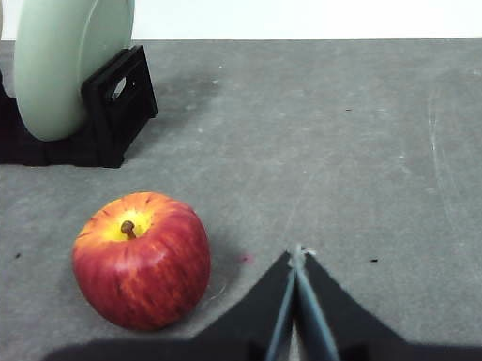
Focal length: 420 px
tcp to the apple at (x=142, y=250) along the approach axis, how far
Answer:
Estimated 7.0 centimeters.
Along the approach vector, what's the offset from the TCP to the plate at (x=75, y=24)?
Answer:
22.3 centimeters in the pointing direction.
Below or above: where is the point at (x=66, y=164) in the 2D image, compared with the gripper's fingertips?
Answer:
The point at (x=66, y=164) appears above the gripper's fingertips in the 2D image.
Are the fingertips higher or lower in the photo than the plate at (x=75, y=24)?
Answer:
The fingertips are lower in the photo.
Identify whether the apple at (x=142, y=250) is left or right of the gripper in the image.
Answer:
Left, I think.
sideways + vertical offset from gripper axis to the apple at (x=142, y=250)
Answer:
It's 7.9 centimeters left and 3.8 centimeters down.
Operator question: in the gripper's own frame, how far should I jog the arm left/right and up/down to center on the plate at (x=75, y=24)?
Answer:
It's 16.8 centimeters left and 6.5 centimeters up in the gripper's frame.
